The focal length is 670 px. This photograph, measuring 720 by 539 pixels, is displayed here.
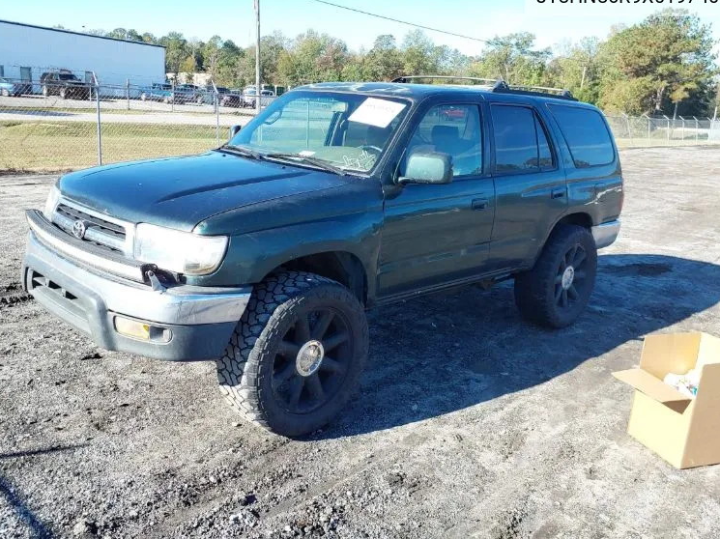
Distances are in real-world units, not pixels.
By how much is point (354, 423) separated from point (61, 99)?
34.2 metres

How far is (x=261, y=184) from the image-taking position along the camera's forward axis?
3.79 m

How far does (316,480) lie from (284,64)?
71.4m

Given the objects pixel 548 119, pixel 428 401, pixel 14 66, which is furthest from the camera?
pixel 14 66

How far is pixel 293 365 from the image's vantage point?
365cm

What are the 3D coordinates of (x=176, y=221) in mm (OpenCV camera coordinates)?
(-898, -234, 3264)

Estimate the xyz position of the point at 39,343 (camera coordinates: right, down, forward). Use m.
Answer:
(-2.25, 0.52, 4.64)

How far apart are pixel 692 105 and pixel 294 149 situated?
60.3 m

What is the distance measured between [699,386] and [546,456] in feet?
2.91

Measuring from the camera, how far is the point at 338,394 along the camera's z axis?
388 cm

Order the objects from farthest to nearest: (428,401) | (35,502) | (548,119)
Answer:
(548,119), (428,401), (35,502)

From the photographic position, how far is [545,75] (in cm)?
6041

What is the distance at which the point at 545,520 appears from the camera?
3198 millimetres

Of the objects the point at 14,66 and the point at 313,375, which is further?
the point at 14,66

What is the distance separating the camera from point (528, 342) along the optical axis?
5.52 meters

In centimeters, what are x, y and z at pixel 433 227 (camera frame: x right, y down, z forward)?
(48, -27, 440)

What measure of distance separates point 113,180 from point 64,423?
4.55 ft

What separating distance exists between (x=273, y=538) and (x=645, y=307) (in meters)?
5.07

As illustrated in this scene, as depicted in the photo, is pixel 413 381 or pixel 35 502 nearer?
pixel 35 502

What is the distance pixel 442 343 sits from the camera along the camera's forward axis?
5.32 meters

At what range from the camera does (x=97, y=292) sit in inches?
131

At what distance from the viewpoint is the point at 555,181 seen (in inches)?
213

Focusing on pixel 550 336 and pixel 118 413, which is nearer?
pixel 118 413
